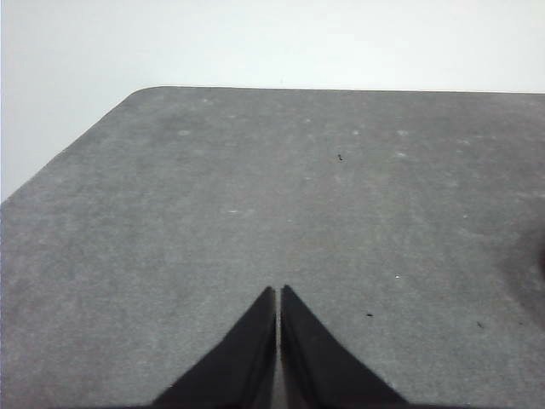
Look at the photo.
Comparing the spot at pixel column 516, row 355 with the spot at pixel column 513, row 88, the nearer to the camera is the spot at pixel column 516, row 355.
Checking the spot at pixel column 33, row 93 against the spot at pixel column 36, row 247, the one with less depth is the spot at pixel column 36, row 247.
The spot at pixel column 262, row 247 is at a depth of 326 millimeters.
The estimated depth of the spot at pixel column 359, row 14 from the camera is 630 millimeters.
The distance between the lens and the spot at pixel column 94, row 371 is 228 millimeters.
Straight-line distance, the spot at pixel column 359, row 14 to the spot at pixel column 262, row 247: 482 millimeters.
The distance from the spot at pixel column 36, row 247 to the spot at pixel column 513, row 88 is 759 millimeters.
